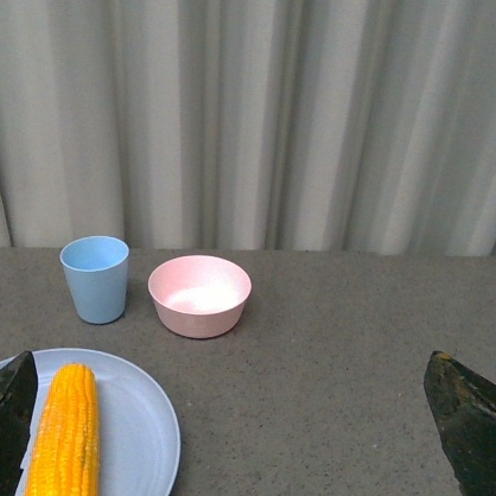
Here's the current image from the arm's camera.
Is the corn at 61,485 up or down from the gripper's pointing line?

In the tool frame, pointing straight at the corn at 61,485 requires the gripper to move down.

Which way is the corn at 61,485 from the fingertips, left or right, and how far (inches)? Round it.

For the corn at 61,485: 4 inches left.

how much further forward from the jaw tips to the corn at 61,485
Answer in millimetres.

It's 125 millimetres.

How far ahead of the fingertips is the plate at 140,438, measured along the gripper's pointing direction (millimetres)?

The plate at 140,438: 197 millimetres.

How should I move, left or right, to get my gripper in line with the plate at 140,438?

Left, I think.

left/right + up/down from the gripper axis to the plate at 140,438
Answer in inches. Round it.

It's 2 inches left and 11 inches down in the gripper's frame.

